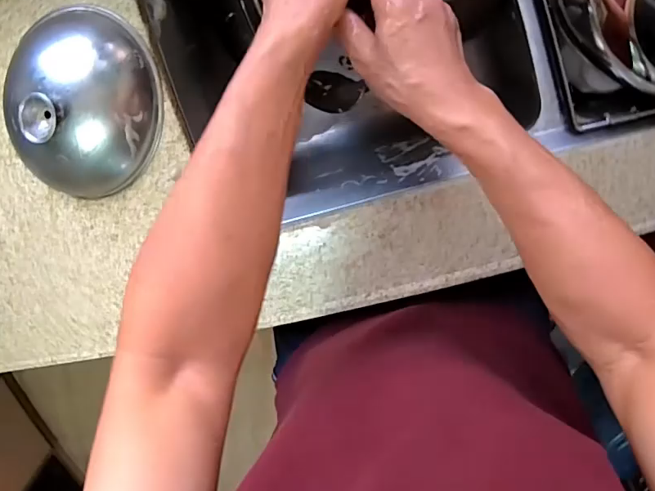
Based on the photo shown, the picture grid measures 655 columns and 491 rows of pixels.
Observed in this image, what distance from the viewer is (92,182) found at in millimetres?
534

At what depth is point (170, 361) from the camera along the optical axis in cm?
28.7

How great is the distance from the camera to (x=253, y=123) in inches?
11.57

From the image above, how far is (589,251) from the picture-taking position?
0.953 ft

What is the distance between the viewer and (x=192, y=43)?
538 mm

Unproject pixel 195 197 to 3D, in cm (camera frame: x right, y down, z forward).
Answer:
(-7.8, -2.8, 29.0)

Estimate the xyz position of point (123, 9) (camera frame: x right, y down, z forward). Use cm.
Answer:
(-21.6, -24.5, 45.6)

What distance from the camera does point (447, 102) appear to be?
31.5 cm

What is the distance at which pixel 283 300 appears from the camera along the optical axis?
1.891ft

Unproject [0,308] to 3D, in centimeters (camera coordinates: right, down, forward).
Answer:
(-49.9, 10.0, 65.1)

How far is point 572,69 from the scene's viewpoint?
0.499m

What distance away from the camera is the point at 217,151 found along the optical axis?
0.293 metres
